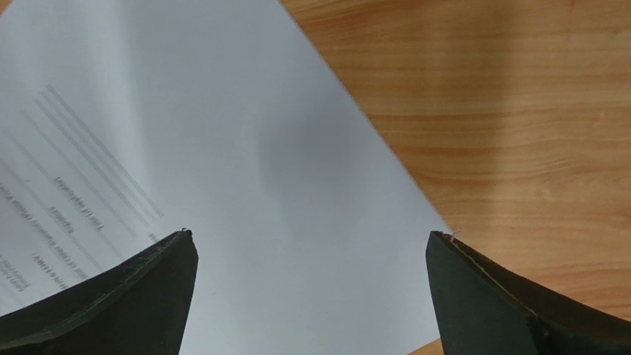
What's the range from the camera to the spot at column 602, row 326?
about 7.3 cm
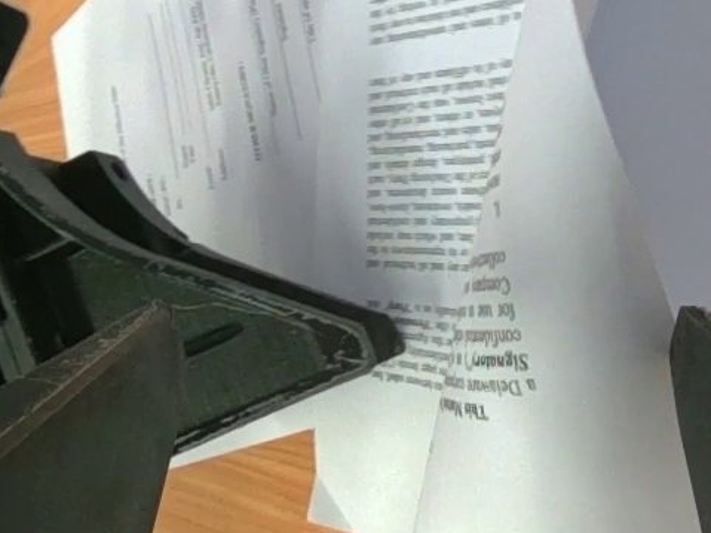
What's the range from the camera to the spot at column 285, row 452?
about 33.6 cm
